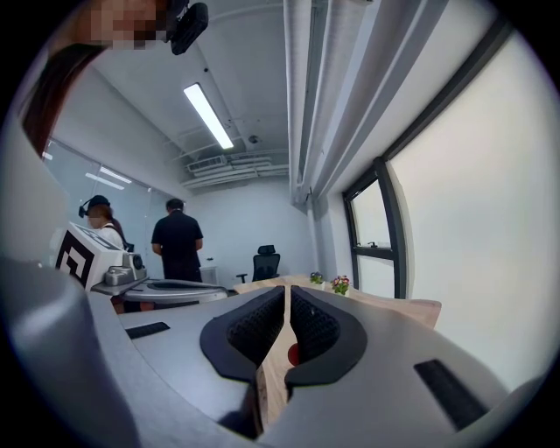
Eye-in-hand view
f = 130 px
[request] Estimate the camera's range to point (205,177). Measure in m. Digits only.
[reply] 2.84
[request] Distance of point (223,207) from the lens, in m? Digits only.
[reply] 3.18
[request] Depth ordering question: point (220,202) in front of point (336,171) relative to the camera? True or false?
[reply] False.
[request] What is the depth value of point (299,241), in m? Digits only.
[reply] 2.98
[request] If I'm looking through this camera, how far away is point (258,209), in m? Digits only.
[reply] 3.14
